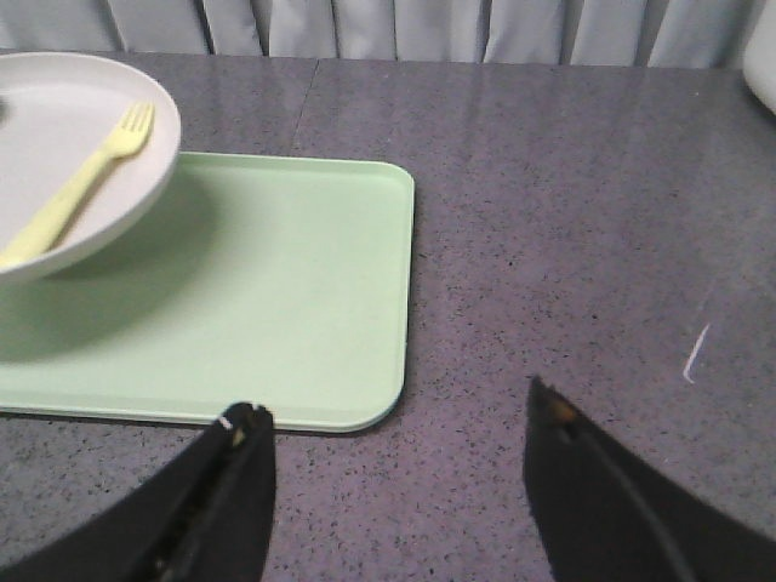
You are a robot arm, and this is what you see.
the fork at (127, 138) left/right of gripper: left
the light-green tray at (257, 287) left/right of gripper: left
the light-green tray at (257, 287) axial distance ahead of gripper: 27.9 cm
the fork at (127, 138) distance along gripper axis: 32.6 cm
